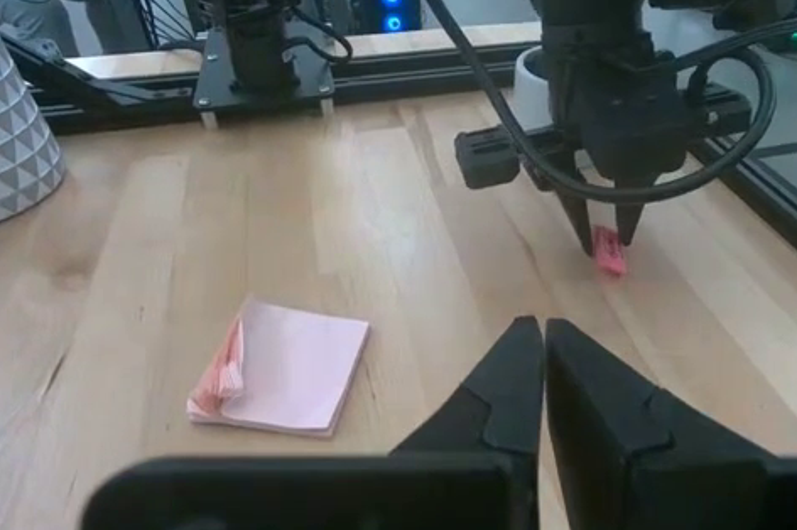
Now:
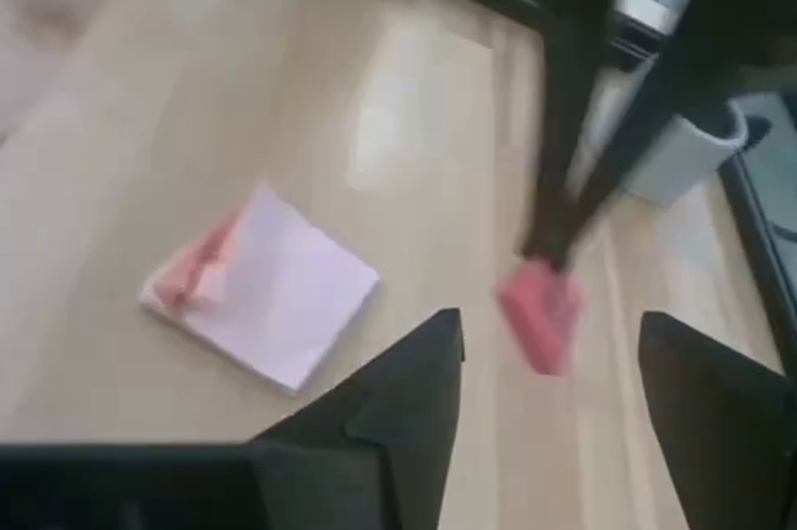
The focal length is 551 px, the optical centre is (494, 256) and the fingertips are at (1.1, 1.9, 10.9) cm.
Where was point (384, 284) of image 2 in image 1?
[376, 327]
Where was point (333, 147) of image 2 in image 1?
[299, 252]
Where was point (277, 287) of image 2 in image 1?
[286, 363]
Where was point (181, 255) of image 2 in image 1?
[207, 373]
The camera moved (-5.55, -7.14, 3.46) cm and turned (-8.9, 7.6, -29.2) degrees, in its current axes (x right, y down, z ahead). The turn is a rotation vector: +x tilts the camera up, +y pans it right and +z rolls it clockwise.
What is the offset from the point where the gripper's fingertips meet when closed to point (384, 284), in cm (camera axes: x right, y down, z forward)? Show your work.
Match in image 1: (376, 327)
Lens distortion: small
Without the rotation = (376, 327) rotated by (8.9, -7.6, 29.2) degrees = (301, 158)
Disparity in y = 158 - 284 = -126 px
Pixels from centre = 158 - 256 = -98 px
Depth = (focal length * move down - pixels from centre * move ahead) / disparity = (551 * (-7.14) - (-98) * 3.46) / (-126) = (-3934.14 - (-339.08)) / (-126) = -3595.06 / (-126) = 28.5 cm
Right of the camera = (x - centre x) * depth / focal length = (384 - 494) * 28.5 / 551 = -5.7 cm
Down from the camera = (y - centre y) * depth / focal length = (284 - 256) * 28.5 / 551 = 1.4 cm
Offset = (right, down, depth) - fingertips = (-5.7, 1.4, 28.5) - (1.1, 1.9, 10.9) = (-6.8, -0.5, 17.6) cm
Between the fingers? no
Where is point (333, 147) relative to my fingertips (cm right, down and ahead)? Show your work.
Match in image 1: (299, 252)
Lens distortion: small
Without the rotation = (299, 252) rotated by (8.9, -7.6, 29.2) degrees = (261, 44)
Disparity in y = 44 - 147 = -103 px
Pixels from centre = 44 - 256 = -212 px
Depth = (focal length * move down - pixels from centre * move ahead) / disparity = (551 * (-7.14) - (-212) * 3.46) / (-103) = (-3934.14 - (-733.52)) / (-103) = -3200.62 / (-103) = 31.1 cm
Right of the camera = (x - centre x) * depth / focal length = (333 - 494) * 31.1 / 551 = -9.1 cm
Down from the camera = (y - centre y) * depth / focal length = (147 - 256) * 31.1 / 551 = -6.2 cm
Offset = (right, down, depth) - fingertips = (-9.1, -6.2, 31.1) - (1.1, 1.9, 10.9) = (-10.2, -8.1, 20.2) cm
Between the fingers? no
